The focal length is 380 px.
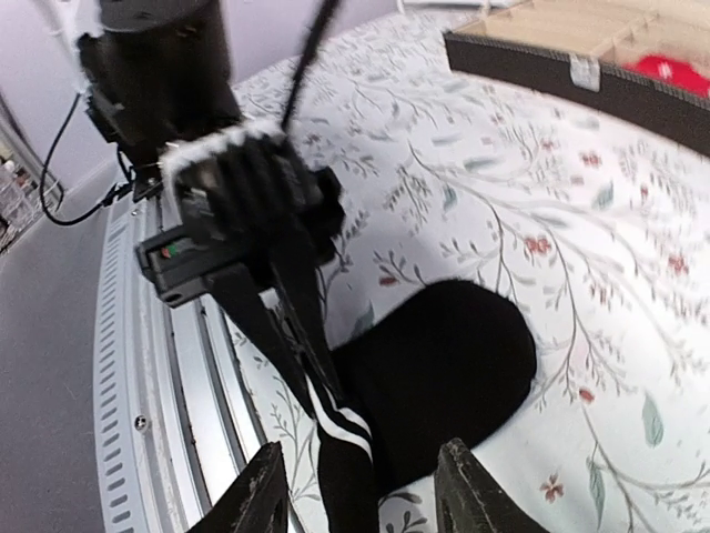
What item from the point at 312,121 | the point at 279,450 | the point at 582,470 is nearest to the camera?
the point at 279,450

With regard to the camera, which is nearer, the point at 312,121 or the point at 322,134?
the point at 322,134

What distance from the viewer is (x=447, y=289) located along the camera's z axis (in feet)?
0.649

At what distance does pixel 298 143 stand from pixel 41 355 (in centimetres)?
35.1

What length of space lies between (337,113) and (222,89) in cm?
24.2

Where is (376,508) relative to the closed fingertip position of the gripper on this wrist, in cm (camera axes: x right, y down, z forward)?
(0.6, 4.2, 3.2)

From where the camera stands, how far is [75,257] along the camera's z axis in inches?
15.29

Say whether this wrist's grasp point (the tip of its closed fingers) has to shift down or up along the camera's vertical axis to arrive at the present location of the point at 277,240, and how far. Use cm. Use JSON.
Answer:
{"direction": "up", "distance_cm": 6.2}

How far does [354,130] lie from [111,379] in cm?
30.5

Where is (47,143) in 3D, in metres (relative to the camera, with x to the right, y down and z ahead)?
(-0.579, -0.224, 0.518)

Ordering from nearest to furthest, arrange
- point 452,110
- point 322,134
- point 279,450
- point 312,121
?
point 279,450
point 452,110
point 322,134
point 312,121

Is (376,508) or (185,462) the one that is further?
(185,462)

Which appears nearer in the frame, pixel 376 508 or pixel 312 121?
pixel 376 508

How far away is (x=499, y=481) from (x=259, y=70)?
742 millimetres

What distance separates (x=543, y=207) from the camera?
21.9 cm

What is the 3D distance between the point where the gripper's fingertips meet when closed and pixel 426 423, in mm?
73

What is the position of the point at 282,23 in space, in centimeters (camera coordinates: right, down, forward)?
(-14.1, -45.5, 61.0)

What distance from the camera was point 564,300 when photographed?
0.576ft

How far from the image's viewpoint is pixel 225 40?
0.147 metres

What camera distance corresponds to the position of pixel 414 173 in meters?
0.278

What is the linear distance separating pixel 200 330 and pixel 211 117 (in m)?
0.143

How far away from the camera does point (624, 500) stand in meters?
0.107

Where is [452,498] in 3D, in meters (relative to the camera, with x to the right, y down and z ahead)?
(0.024, 0.058, 0.079)

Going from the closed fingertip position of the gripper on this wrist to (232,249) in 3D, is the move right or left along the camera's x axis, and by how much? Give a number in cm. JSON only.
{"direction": "left", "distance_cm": 5.3}

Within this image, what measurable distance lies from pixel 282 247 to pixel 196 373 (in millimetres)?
120

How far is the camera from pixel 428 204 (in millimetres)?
252

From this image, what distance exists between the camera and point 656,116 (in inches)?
8.42
